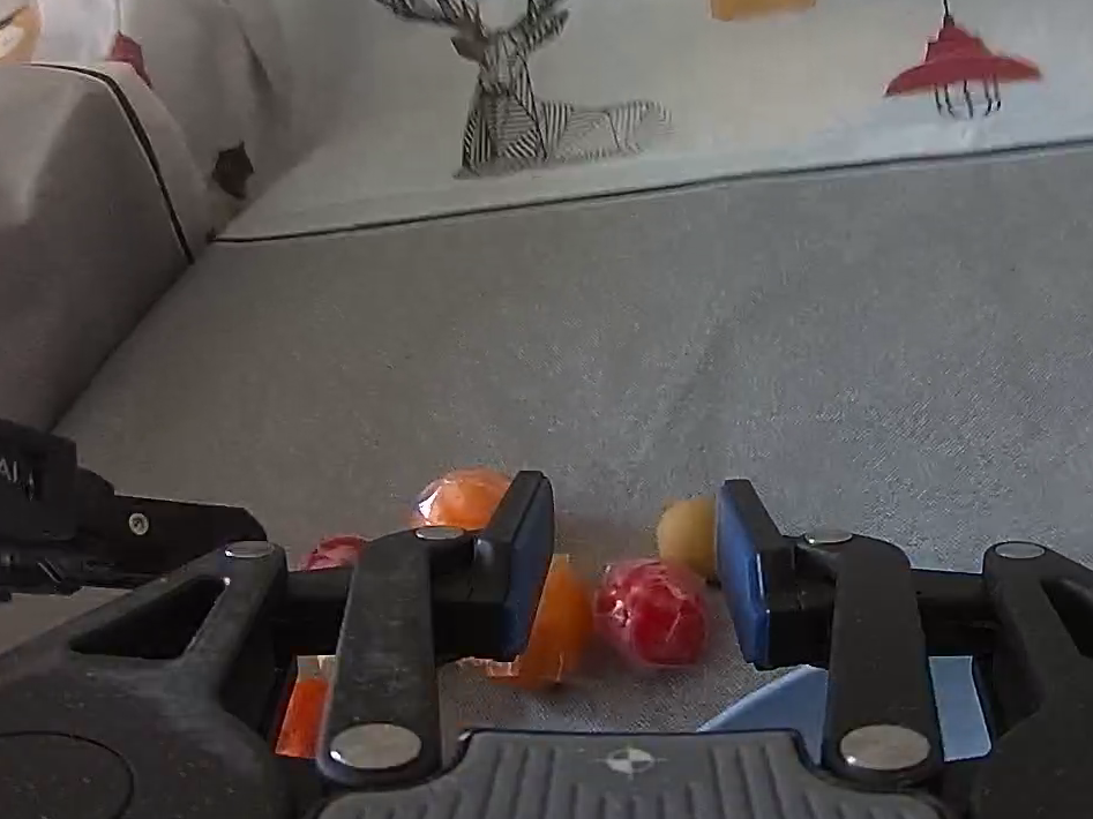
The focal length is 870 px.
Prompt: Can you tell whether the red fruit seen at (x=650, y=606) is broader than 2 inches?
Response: No.

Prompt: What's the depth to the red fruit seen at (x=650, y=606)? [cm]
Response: About 22.0 centimetres.

